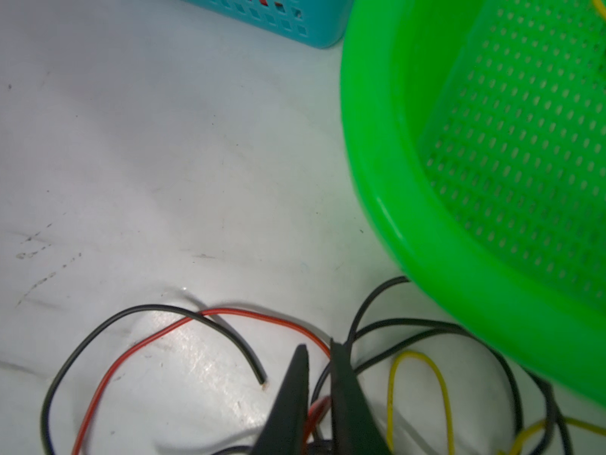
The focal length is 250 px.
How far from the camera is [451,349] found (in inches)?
5.30

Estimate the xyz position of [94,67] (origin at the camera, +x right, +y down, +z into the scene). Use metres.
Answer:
(-0.147, -0.106, 0.185)

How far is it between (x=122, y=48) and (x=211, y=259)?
0.514 feet

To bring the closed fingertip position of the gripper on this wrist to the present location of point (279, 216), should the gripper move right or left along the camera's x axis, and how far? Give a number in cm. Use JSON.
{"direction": "left", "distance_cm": 2.0}

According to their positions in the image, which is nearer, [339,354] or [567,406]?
[339,354]

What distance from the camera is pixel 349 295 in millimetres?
145

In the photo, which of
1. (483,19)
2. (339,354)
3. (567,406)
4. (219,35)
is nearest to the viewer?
(339,354)

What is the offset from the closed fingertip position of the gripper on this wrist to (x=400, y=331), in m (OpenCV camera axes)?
(0.048, 0.006, 0.042)

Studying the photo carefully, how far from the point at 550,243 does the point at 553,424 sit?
0.277ft

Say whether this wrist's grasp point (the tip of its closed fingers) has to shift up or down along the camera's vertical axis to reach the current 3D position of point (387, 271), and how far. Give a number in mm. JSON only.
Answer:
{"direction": "up", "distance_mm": 24}

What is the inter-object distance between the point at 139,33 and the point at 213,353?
20.9 cm

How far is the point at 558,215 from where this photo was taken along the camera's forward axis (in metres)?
0.13

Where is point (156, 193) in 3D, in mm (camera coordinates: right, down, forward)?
(-93, -20, 167)

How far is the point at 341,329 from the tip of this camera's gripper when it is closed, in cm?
4.9

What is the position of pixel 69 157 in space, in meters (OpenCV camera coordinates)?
(-0.156, -0.044, 0.179)

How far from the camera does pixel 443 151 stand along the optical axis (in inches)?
5.64

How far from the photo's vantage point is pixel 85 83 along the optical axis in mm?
184

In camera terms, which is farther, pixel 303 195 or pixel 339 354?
pixel 303 195

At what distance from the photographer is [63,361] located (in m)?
0.16

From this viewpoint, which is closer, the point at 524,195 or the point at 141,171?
the point at 524,195

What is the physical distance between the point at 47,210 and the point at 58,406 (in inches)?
4.33

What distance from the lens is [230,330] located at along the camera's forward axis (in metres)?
0.15

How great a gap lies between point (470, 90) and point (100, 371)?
0.877 feet

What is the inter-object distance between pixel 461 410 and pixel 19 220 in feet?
0.94

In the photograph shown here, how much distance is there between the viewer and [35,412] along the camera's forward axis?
159 millimetres

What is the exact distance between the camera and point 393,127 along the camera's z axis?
0.171 ft

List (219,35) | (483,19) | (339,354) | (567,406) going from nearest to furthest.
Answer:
(339,354) → (567,406) → (483,19) → (219,35)
